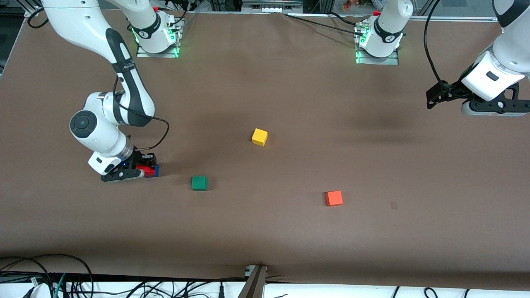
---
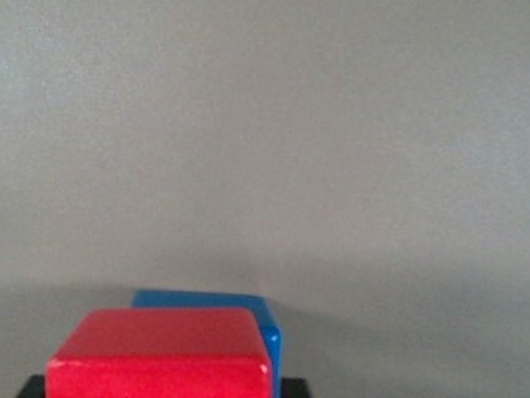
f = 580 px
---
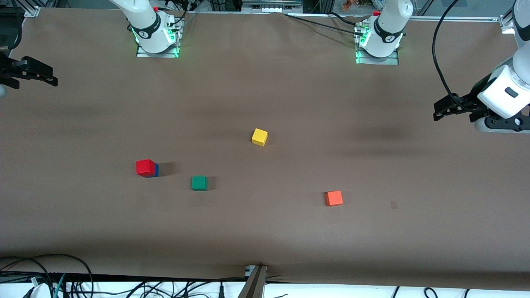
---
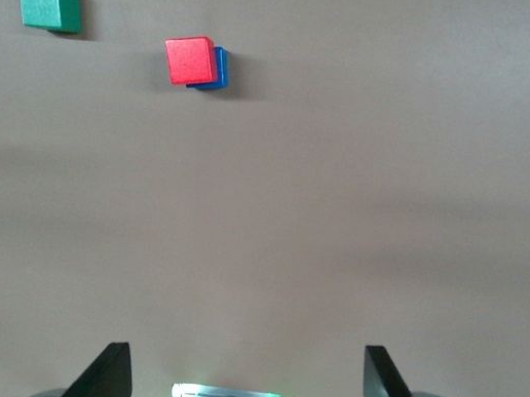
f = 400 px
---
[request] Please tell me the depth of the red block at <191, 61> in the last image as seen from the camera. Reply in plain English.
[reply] The camera is 37.9 centimetres from the red block at <191, 61> in the last image.
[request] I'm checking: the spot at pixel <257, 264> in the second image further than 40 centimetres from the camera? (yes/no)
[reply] no
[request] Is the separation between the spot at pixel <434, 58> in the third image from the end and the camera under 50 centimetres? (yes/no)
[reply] yes
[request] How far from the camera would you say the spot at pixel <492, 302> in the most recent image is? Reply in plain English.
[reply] It's about 63.8 centimetres away.
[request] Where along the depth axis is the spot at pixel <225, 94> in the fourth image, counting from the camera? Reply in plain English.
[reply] It's roughly 56.7 centimetres from the lens.
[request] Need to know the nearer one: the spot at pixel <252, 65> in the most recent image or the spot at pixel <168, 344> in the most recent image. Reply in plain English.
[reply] The spot at pixel <252, 65> in the most recent image, I think.
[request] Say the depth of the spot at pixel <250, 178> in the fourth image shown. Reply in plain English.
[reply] Maybe 59.9 centimetres.
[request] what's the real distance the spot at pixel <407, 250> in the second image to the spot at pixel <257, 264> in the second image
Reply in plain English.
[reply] The distance is about 5.8 centimetres.
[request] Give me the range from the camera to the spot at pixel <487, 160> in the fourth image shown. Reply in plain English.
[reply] I'd say 57.5 centimetres.
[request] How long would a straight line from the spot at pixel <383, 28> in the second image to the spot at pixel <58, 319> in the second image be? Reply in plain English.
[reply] Roughly 16.7 centimetres.
